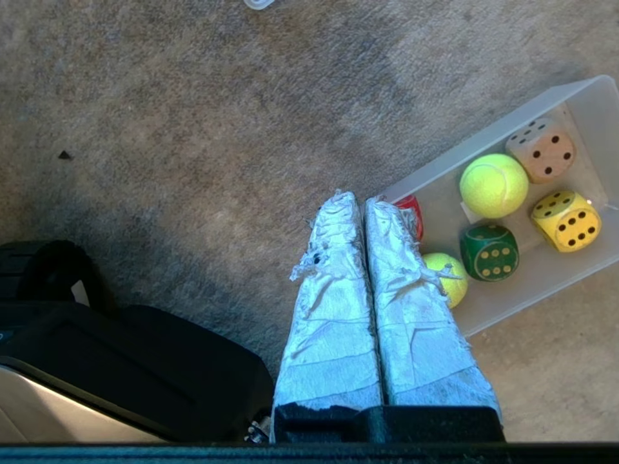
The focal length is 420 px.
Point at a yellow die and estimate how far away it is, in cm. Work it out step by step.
Position in the image: (566, 220)
Opposite edges: (550, 195), (587, 246)
Size in the image = √((587 − 550)² + (246 − 195)²) = 63 px
Actual size ≈ 6.3 cm
Depth = focal length × actual size ÷ size in the image = 420 × 6.3 ÷ 63 = 42.0 cm
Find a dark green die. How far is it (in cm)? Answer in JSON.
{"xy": [489, 251], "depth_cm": 42.9}
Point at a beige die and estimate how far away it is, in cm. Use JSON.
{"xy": [541, 149], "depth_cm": 39.2}
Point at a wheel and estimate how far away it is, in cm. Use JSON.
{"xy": [33, 270], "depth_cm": 40.8}
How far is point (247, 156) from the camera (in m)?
0.457
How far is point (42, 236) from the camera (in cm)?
49.8
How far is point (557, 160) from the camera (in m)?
0.396
